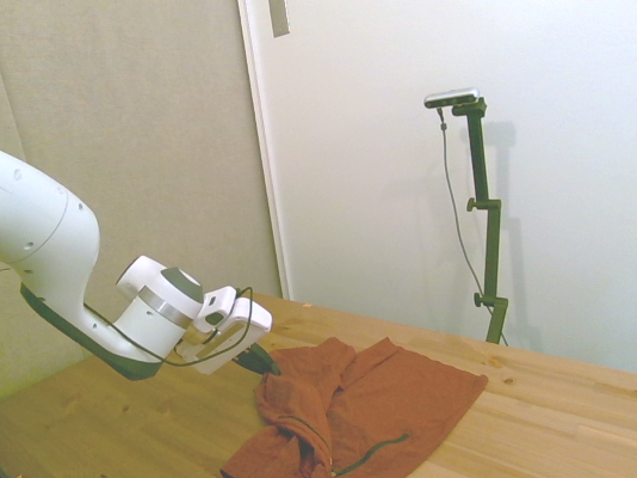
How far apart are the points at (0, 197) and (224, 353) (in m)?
0.50
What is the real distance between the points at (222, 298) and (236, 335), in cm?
7.7
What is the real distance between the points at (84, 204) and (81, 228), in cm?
3.6
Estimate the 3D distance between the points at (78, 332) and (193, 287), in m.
0.18
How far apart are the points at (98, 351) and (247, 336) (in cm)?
26.7
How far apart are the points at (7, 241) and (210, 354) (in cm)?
46.2
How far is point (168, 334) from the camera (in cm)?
71.5
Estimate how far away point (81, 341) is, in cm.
63.4
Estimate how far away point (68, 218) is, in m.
0.54
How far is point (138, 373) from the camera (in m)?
0.70
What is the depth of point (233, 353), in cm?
87.8
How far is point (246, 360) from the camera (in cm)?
89.6
